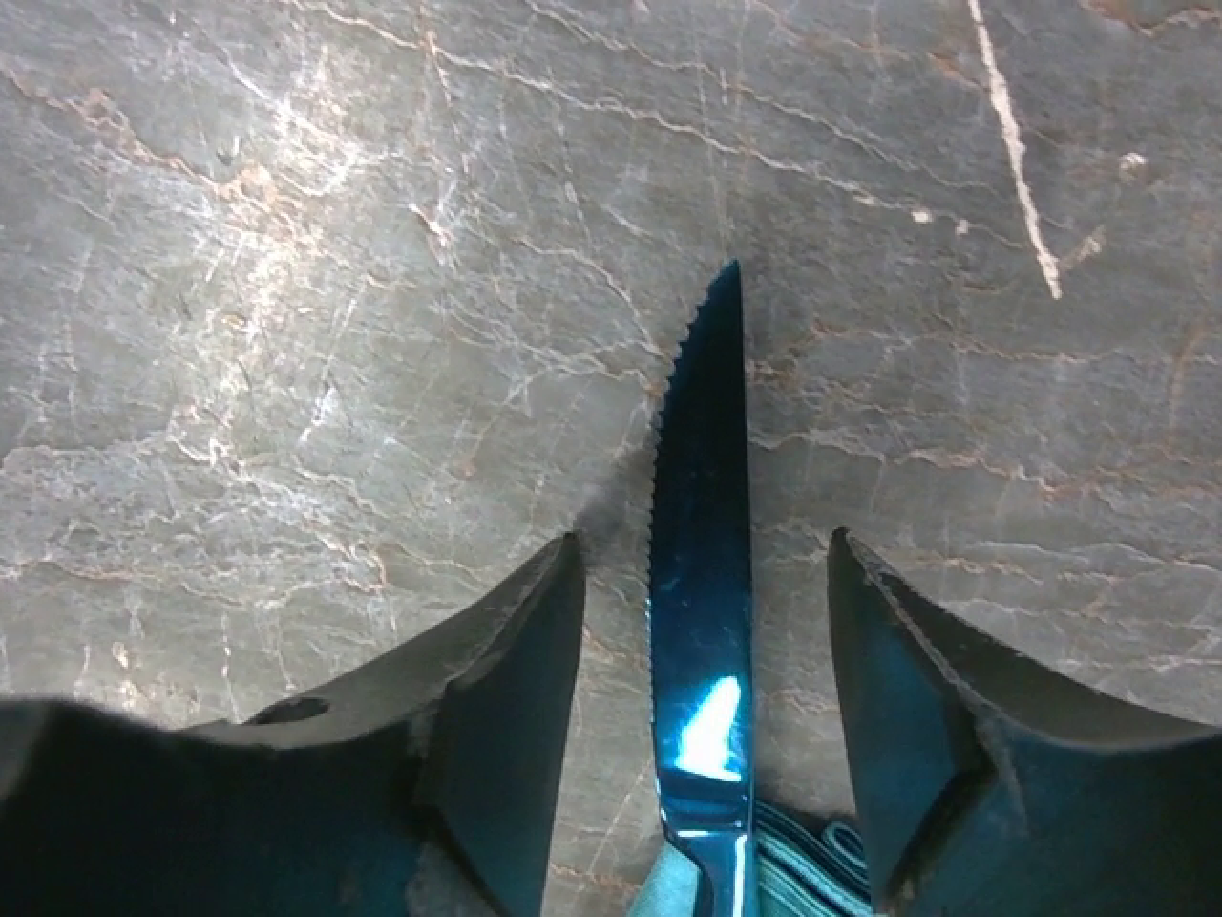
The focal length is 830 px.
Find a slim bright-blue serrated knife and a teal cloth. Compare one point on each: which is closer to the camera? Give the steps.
Slim bright-blue serrated knife: at (703, 486), depth ≈ 14.8 cm
Teal cloth: at (810, 860), depth ≈ 17.9 cm
Compare the depths: 14.8 < 17.9
Closer to the camera: slim bright-blue serrated knife
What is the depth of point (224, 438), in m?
0.14
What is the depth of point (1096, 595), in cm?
16.4
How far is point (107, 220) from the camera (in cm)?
12.9
